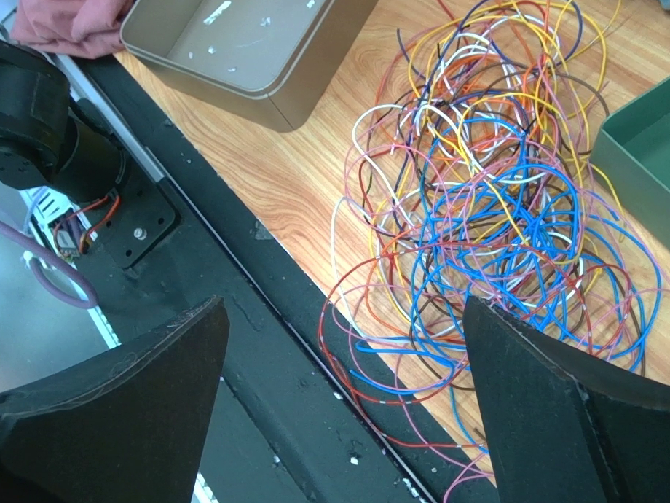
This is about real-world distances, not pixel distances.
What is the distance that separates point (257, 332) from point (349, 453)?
4.44 inches

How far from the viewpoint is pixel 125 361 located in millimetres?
93

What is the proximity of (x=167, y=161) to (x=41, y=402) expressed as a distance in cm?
43.1

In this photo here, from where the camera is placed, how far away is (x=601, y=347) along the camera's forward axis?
0.907 feet

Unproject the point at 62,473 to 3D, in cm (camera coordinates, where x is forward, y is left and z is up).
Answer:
(6.5, 3.8, -3.1)

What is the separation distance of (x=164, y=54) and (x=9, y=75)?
17.6 centimetres

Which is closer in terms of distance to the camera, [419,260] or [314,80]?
[419,260]

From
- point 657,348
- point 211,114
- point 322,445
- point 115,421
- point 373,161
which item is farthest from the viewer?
point 211,114

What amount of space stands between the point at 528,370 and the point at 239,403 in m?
0.294

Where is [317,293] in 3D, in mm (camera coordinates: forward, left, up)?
(372, 14, -33)

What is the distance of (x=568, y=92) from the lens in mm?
341

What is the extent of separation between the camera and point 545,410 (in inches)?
3.39

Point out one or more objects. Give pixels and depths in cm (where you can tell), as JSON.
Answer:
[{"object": "black rail", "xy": [246, 321], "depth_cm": 37.1}, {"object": "cables", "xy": [498, 212]}]

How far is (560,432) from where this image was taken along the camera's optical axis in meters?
0.080

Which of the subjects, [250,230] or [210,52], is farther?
[210,52]

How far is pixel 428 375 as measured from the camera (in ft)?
1.045

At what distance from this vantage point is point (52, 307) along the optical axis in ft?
1.427

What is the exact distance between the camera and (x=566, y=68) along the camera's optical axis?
0.346 metres
